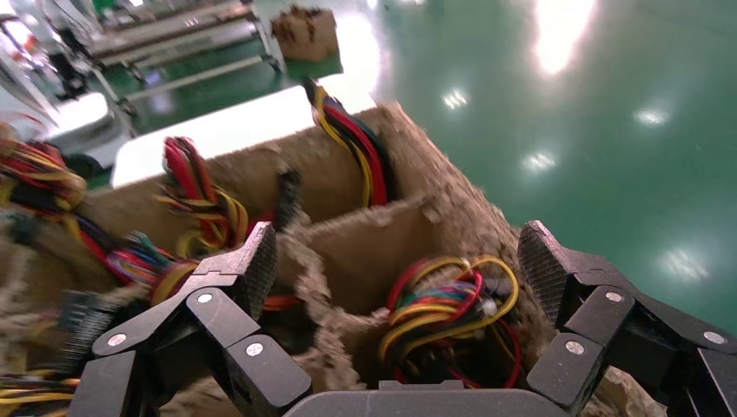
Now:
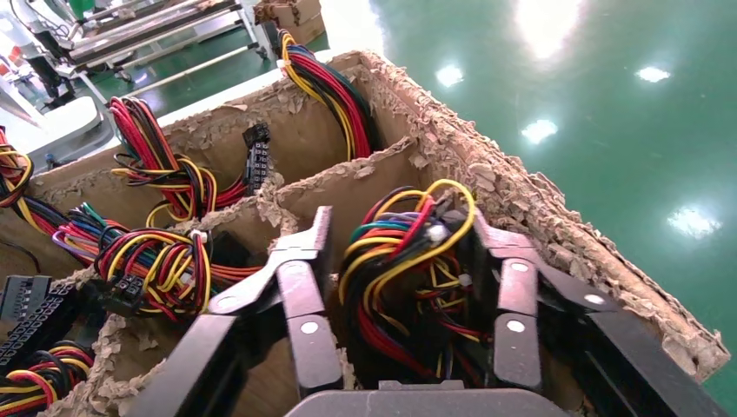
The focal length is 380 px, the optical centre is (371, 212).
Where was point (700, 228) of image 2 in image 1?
[688, 275]
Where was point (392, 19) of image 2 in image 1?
[404, 43]
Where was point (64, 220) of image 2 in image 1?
[108, 239]
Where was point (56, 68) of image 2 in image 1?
[73, 63]
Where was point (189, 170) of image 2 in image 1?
[224, 202]
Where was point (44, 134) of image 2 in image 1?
[54, 126]
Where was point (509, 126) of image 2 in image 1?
[510, 158]
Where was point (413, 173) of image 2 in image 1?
[425, 225]
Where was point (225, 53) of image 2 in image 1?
[238, 61]
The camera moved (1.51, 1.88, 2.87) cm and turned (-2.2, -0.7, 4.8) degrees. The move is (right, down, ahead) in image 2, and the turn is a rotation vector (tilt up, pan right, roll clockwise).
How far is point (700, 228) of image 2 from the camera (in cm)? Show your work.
Same point in image 1: (688, 275)
Lens distortion: small
Without the rotation = (688, 275) rotated by (2.2, 0.7, -4.8) degrees = (698, 234)
Shift in y = 234 - 228 = 6 px, too small to triangulate
Depth ~ 117.9 cm
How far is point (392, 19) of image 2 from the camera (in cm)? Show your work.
Same point in image 1: (404, 43)
Lens distortion: small
Without the rotation = (404, 43) rotated by (2.2, 0.7, -4.8) degrees = (394, 23)
Shift in y = 23 - 19 = 4 px, too small to triangulate
Depth ~ 265.6 cm
